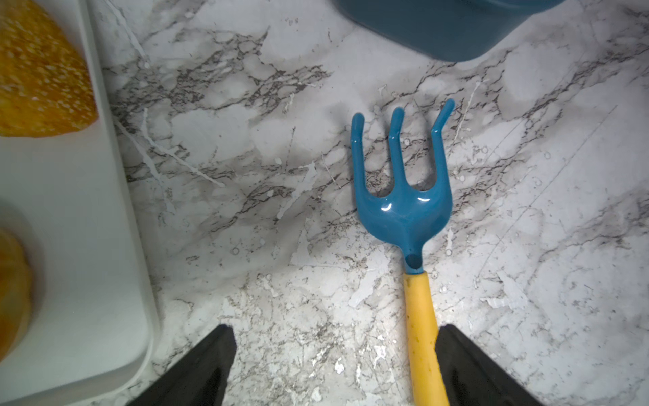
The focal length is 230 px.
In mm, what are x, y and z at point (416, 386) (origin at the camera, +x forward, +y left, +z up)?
(158, -59, -117)

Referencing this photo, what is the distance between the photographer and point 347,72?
172 mm

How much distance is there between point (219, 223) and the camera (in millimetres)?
165

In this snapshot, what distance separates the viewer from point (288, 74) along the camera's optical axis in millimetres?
170

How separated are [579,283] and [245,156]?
0.28 meters

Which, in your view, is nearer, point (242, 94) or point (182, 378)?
point (182, 378)

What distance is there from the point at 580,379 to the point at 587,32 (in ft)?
0.85

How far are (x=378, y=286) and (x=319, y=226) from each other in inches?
2.40

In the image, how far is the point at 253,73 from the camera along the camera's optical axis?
0.17m

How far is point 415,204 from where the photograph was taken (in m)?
0.16

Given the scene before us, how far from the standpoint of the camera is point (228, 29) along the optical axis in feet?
0.55

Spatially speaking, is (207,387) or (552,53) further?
(552,53)

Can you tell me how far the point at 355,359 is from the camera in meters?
0.17

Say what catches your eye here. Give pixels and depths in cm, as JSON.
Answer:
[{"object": "storage box", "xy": [446, 31], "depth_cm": 14.4}, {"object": "yellow handle", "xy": [419, 316], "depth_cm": 15.4}, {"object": "white tray", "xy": [70, 211], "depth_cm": 15.6}]

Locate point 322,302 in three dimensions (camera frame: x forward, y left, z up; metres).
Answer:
(0.168, 0.007, -0.067)

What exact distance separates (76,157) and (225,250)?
0.12 meters

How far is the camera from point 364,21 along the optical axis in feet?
0.54

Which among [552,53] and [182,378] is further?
[552,53]
